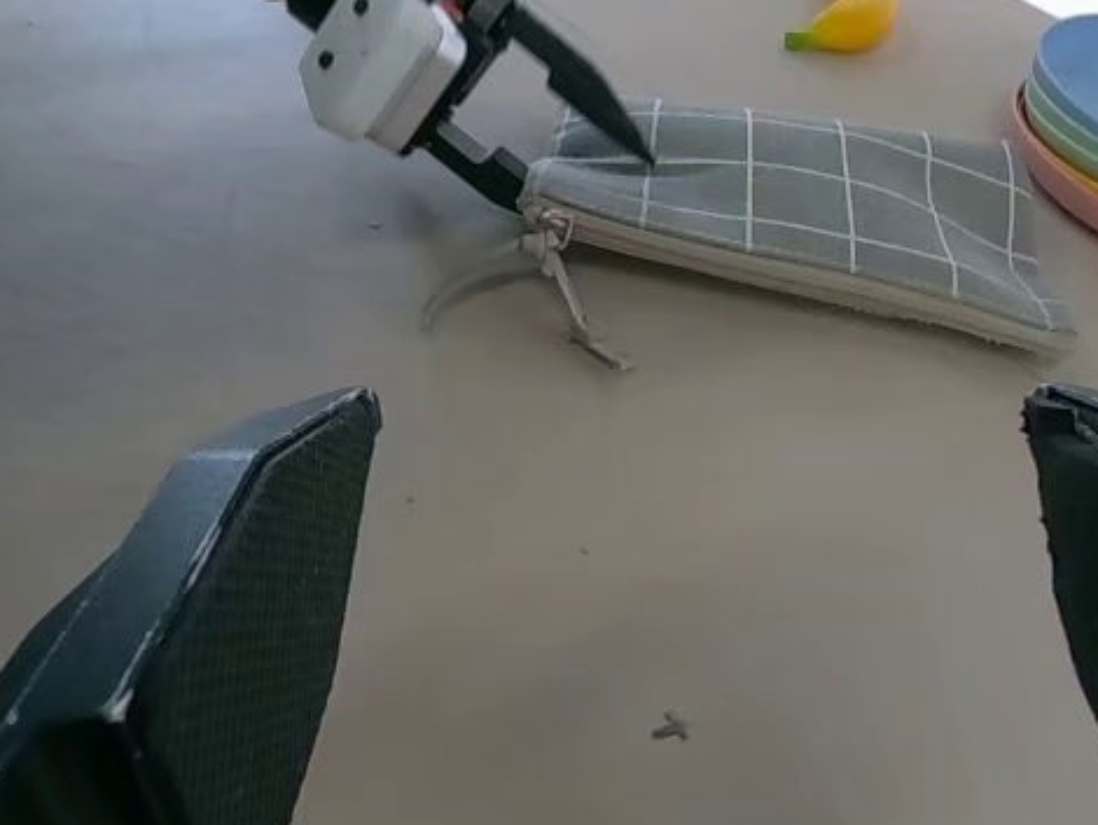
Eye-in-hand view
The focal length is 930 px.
In the real world, the longest dimension of the soft grey plaid pouch is about 0.215 metres.
